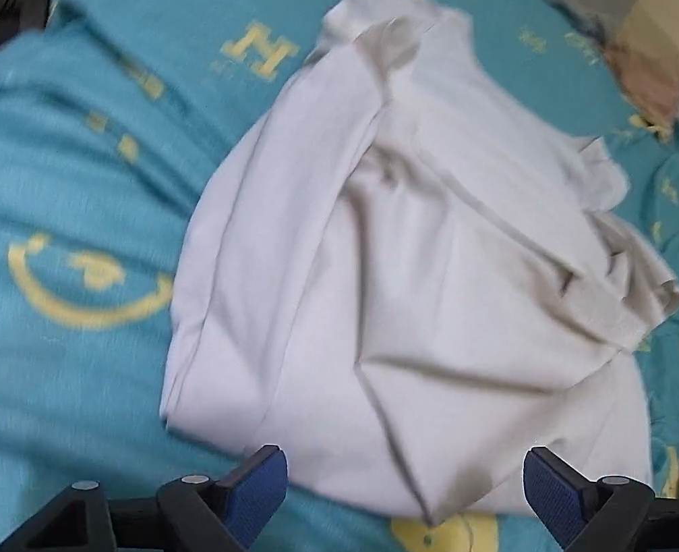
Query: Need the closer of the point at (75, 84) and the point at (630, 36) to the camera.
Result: Should be the point at (75, 84).
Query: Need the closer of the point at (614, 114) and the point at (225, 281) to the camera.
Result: Should be the point at (225, 281).
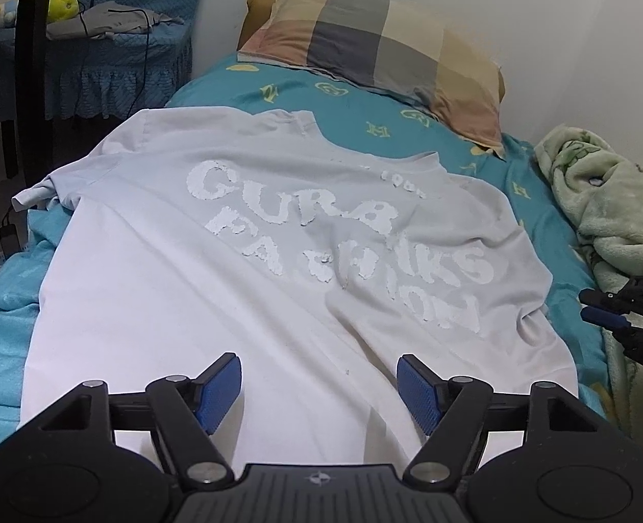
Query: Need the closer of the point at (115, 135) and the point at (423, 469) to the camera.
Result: Should be the point at (423, 469).
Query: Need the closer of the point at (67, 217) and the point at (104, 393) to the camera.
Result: Should be the point at (104, 393).
